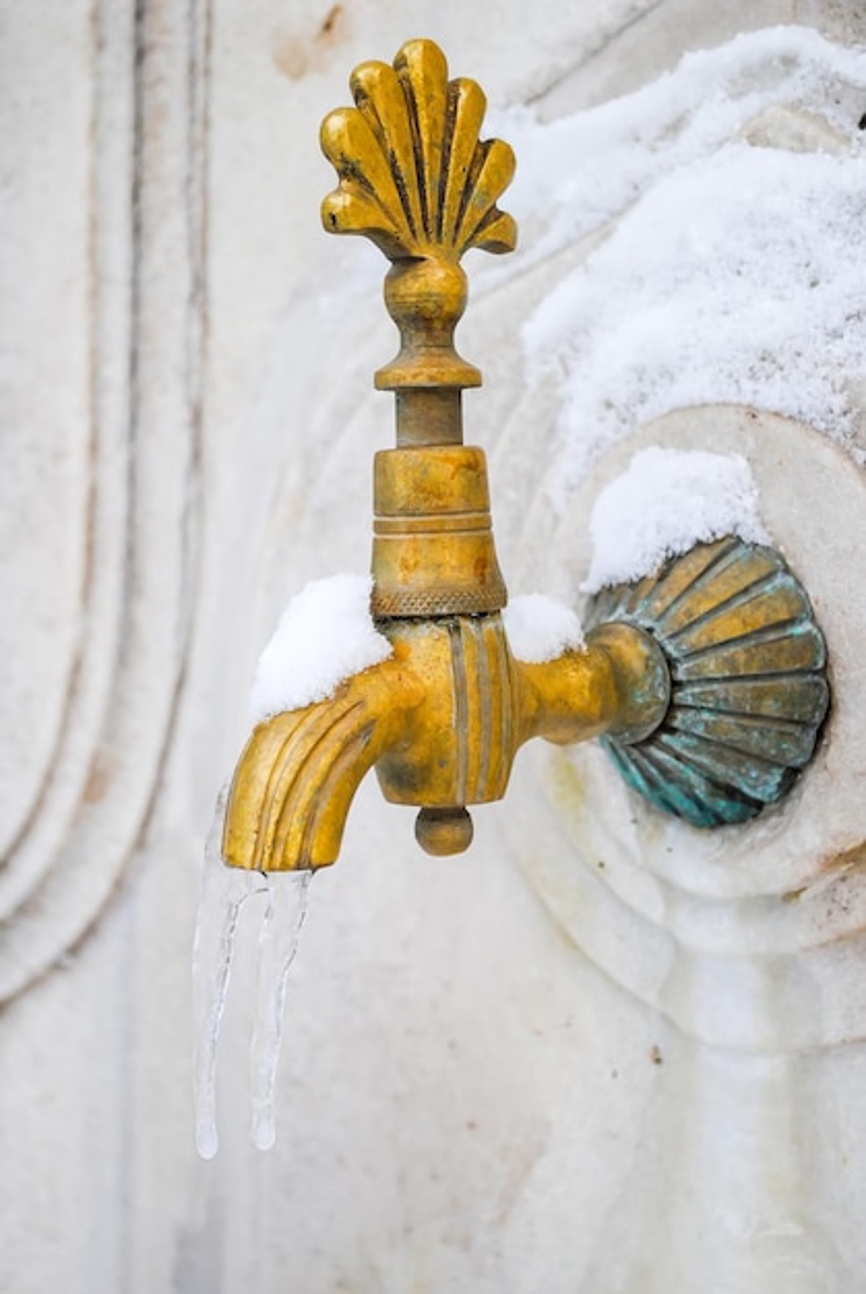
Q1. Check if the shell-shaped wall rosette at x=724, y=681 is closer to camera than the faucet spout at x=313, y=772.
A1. no

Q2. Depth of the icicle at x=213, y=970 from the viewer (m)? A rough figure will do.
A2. The icicle at x=213, y=970 sits about 0.54 m away.

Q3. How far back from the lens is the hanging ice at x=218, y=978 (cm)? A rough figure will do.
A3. The hanging ice at x=218, y=978 sits about 54 cm away.

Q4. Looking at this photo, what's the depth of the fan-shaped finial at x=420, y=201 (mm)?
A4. It's roughly 530 mm from the lens.

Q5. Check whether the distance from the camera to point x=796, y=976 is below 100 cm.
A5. yes

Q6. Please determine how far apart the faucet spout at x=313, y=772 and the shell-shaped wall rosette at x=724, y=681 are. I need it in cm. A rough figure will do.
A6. approx 13 cm

